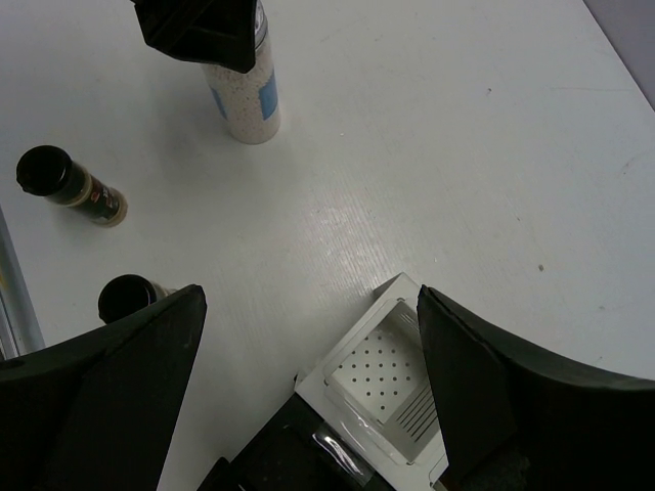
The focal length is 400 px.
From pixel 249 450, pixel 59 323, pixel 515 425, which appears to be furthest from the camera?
pixel 59 323

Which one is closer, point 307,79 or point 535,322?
point 535,322

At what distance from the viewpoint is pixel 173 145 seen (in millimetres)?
422

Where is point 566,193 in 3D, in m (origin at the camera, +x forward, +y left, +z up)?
(0.433, -0.260, 0.063)

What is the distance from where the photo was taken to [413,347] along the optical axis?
0.367m

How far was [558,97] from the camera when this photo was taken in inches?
17.92

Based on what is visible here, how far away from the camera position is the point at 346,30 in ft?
1.508

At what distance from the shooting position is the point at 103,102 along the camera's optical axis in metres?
0.428

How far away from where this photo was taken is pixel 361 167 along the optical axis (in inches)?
16.83

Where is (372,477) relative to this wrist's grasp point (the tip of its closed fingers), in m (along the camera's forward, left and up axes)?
(0.100, -0.034, -0.125)

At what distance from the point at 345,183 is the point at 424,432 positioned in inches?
9.88

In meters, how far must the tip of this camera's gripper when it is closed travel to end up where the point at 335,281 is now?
0.253

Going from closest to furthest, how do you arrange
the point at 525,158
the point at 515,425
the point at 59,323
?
1. the point at 515,425
2. the point at 59,323
3. the point at 525,158

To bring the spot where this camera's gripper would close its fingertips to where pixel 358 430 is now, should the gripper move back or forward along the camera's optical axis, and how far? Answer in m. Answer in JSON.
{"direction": "forward", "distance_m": 0.104}

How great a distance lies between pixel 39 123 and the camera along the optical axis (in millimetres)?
420

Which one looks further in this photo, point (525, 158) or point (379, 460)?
point (525, 158)

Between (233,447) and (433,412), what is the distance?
0.629 feet

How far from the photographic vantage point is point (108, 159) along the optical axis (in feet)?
1.365

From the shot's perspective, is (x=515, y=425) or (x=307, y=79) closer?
(x=515, y=425)

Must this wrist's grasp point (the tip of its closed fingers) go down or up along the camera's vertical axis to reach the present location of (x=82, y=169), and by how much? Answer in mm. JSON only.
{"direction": "up", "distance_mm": 85}

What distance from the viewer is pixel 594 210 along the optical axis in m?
0.430

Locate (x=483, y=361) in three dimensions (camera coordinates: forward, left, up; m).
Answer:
(0.090, -0.035, -0.025)

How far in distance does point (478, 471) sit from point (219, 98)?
1.136 feet

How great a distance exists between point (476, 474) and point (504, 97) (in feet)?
1.494

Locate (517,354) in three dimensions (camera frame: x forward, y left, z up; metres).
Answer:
(0.085, -0.041, -0.022)

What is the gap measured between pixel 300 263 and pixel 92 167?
239 mm

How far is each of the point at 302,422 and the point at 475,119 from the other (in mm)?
368
